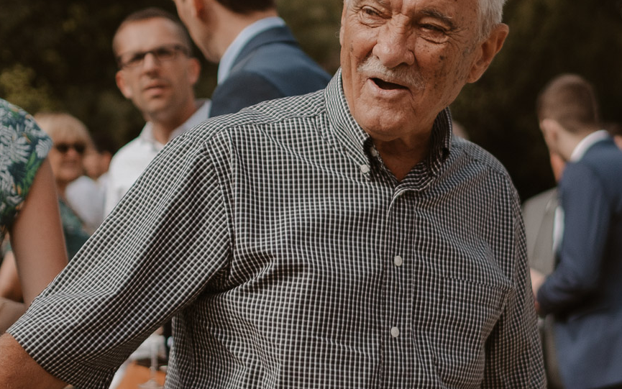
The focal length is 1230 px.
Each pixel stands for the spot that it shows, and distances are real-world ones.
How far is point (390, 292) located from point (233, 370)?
0.29 meters

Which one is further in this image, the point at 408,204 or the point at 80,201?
the point at 80,201

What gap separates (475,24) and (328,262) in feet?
1.70

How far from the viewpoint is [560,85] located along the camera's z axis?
18.5 feet

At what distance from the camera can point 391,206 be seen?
6.85ft

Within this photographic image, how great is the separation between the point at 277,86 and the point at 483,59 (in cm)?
110

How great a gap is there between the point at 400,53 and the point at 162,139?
308 cm

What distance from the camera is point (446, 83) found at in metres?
2.18

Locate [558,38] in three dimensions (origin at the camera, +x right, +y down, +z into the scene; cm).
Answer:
(556, -350, 2764)

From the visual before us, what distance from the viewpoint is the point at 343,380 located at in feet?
6.51

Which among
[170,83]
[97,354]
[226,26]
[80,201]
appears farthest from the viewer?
[80,201]

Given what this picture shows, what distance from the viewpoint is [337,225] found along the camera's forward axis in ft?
6.70

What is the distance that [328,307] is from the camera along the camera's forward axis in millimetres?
2002

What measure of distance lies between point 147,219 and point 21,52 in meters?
14.8

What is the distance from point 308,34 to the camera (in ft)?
60.6

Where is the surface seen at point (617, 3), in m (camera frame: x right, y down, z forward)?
(7.31, -4.54, 29.32)

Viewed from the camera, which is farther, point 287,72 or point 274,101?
point 287,72

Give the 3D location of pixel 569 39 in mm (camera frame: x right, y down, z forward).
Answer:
(5861, -3508, 27812)

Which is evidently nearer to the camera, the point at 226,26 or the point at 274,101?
the point at 274,101

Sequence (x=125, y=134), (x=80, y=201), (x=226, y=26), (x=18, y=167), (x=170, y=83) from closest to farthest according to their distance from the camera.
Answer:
(x=18, y=167), (x=226, y=26), (x=170, y=83), (x=80, y=201), (x=125, y=134)

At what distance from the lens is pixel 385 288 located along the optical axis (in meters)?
2.04

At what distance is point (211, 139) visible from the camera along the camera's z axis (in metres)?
2.05

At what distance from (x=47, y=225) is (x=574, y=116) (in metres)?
3.13
